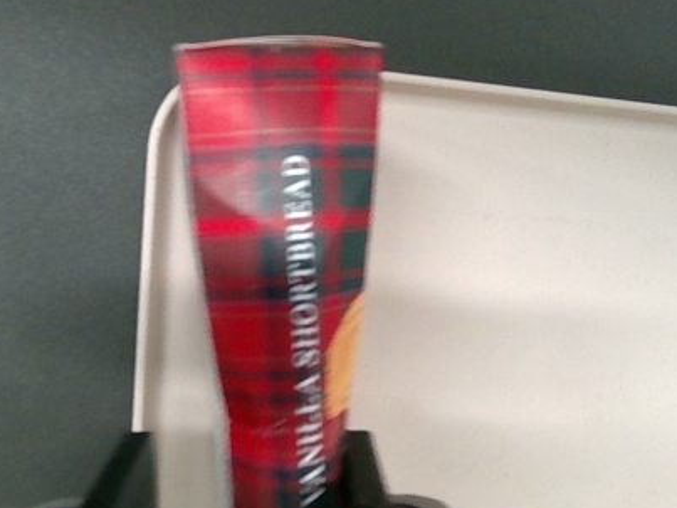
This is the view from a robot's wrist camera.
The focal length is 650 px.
additional distance the tray at (587, 337) beyond the red tartan box at (289, 323): 13.5cm
the point at (220, 507) camera distance: 23.1cm
the point at (494, 498) depth value: 25.8cm
depth diff the point at (572, 468) - the point at (323, 226): 14.0cm
depth reading for the point at (29, 259): 21.1cm
farthest of the point at (42, 485) and the point at (667, 458): the point at (667, 458)
